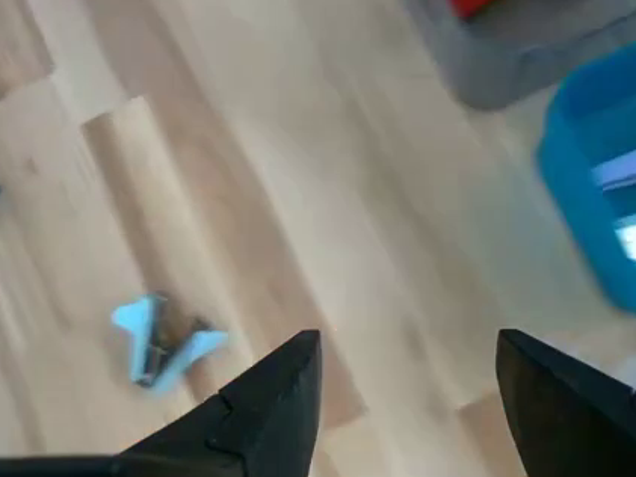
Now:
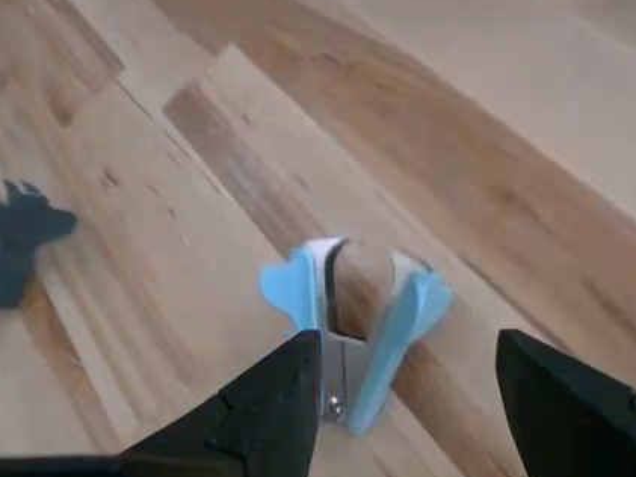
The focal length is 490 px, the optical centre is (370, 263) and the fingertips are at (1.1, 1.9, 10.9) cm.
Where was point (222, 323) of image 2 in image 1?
[95, 304]
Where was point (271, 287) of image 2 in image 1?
[122, 318]
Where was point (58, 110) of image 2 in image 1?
out of view
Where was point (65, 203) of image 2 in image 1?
out of view
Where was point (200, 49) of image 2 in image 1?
[118, 86]
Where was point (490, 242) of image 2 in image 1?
[256, 316]
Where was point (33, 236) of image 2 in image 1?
out of view
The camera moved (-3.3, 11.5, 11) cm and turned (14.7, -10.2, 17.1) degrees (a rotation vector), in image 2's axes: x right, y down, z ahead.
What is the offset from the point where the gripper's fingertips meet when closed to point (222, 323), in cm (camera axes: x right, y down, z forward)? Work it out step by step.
Match in image 1: (95, 304)
Lens distortion: small
Corrected for the turn = (95, 304) rotated by (-14.7, 10.2, -17.1) degrees = (226, 495)
Disparity in y = 495 - 323 = 172 px
Pixels from centre = 495 - 263 = 232 px
Depth = (focal length · move down - pixels from centre · move ahead) / disparity = (490 · 11.5 - 232 · 11) / 172 = (5635 - 2552) / 172 = 3083 / 172 = 17.9 cm
Right of the camera = (x - centre x) · depth / focal length = (222 - 370) · 17.9 / 490 = -5.4 cm
Down from the camera = (y - centre y) · depth / focal length = (323 - 263) · 17.9 / 490 = 2.2 cm
From the fingertips = (right, down, depth) - fingertips = (-5.4, 2.2, 17.9) - (1.1, 1.9, 10.9) = (-6.5, 0.3, 7.0) cm
Between the fingers? no
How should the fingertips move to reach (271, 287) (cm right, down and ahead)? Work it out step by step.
Match in image 1: (122, 318)
Lens distortion: small
Corrected for the turn = (122, 318) rotated by (-14.7, 10.2, -17.1) degrees = (253, 503)
Disparity in y = 503 - 287 = 216 px
Pixels from centre = 503 - 263 = 240 px
Depth = (focal length · move down - pixels from centre · move ahead) / disparity = (490 · 11.5 - 240 · 11) / 216 = (5635 - 2640) / 216 = 2995 / 216 = 13.9 cm
Right of the camera = (x - centre x) · depth / focal length = (271 - 370) · 13.9 / 490 = -2.8 cm
Down from the camera = (y - centre y) · depth / focal length = (287 - 263) · 13.9 / 490 = 0.7 cm
From the fingertips = (right, down, depth) - fingertips = (-2.8, 0.7, 13.9) - (1.1, 1.9, 10.9) = (-3.9, -1.2, 3.0) cm
Between the fingers? no
